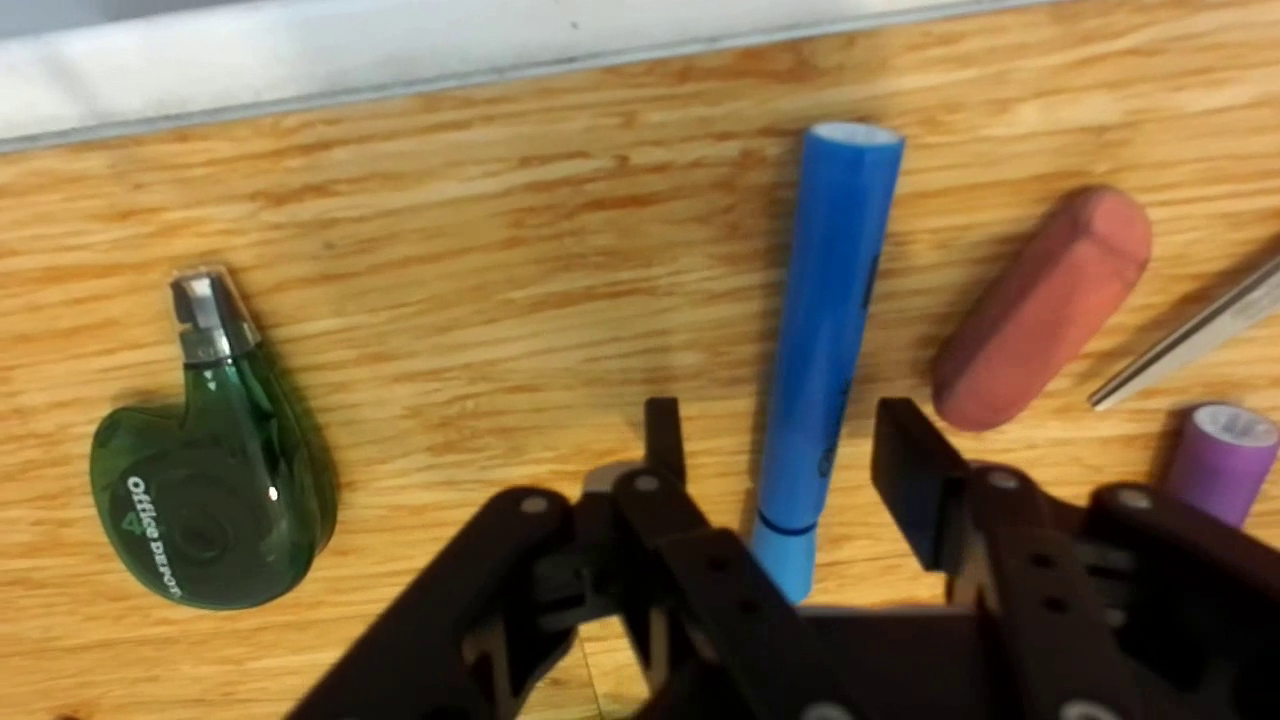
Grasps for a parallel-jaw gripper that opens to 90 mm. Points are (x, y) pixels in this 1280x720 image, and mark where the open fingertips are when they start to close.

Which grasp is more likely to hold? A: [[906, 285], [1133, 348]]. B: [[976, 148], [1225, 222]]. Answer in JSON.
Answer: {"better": "A", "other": "slips"}

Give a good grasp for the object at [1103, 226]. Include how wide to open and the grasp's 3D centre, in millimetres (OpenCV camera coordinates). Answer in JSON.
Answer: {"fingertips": [[949, 271], [1102, 350]], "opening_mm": 43, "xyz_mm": [83, -12, 159]}

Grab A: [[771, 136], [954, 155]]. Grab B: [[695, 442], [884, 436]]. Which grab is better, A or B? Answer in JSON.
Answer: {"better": "B", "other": "off_balance"}

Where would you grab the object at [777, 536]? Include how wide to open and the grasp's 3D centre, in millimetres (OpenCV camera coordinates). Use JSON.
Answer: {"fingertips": [[720, 379], [887, 382]], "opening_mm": 38, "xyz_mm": [36, 4, 166]}

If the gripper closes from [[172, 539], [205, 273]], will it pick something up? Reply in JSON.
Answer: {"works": false, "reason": "slips"}

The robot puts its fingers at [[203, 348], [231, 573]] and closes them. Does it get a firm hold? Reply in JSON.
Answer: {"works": false, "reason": "finger_hits_object"}

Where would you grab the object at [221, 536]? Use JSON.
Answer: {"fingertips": [[53, 458], [350, 417]]}

